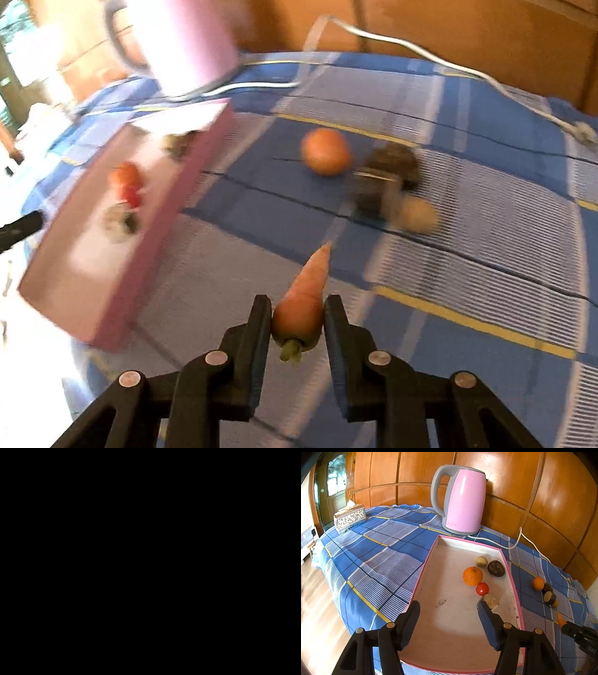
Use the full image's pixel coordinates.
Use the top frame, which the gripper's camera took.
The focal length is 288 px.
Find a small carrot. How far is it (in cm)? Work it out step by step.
Location: (303, 298)
Edges: (280, 299), (323, 304)
Size in pixels = √((323 - 280)² + (304 - 299)²) = 43 px
Actual size ≈ 1.8 cm
Depth = focal length × actual size / size in pixels = 288 × 1.8 / 43 = 12.1 cm
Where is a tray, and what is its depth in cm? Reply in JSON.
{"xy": [154, 237], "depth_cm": 21.7}
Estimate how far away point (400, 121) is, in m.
0.284
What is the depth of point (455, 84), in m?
0.294
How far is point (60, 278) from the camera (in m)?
0.235
